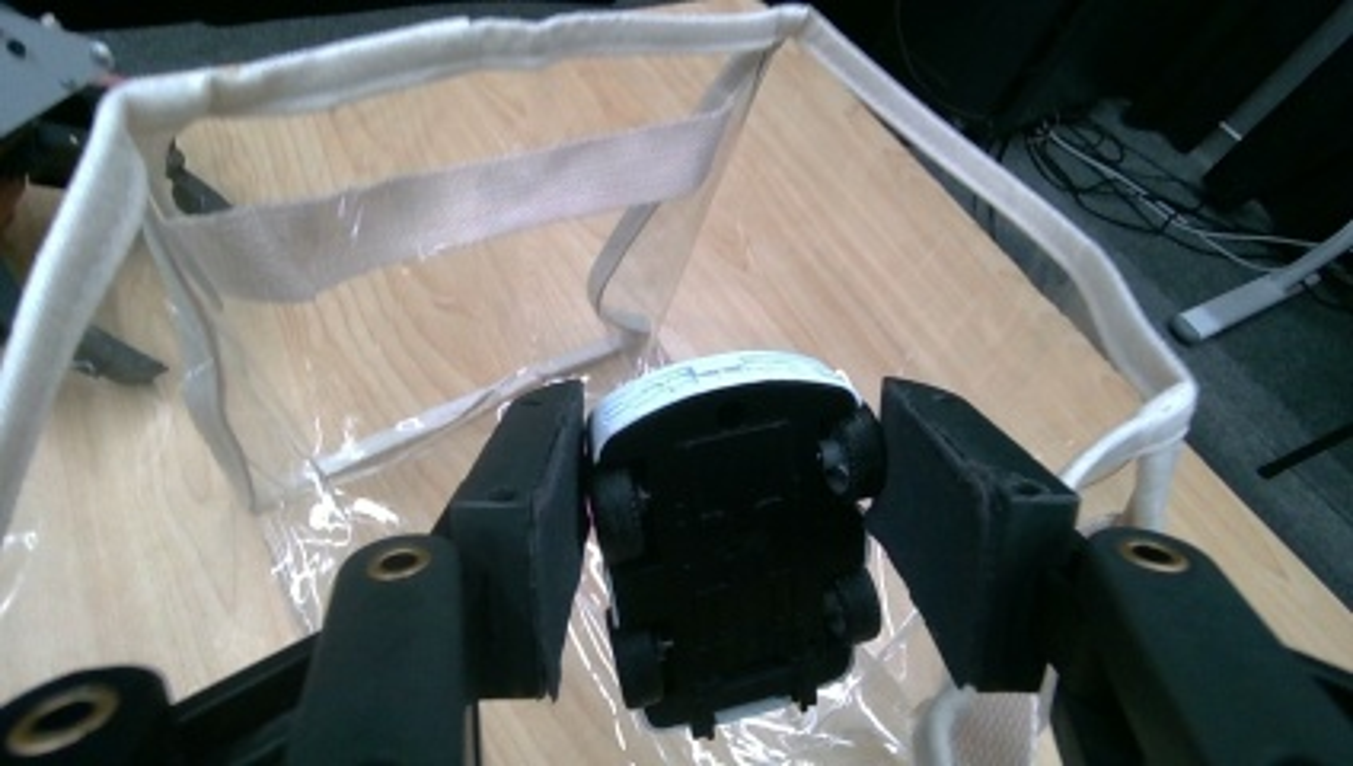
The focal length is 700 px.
Q1. Is the toy car @ x=735, y=534's width under 5 centimetres? Answer yes or no.
A1. Yes.

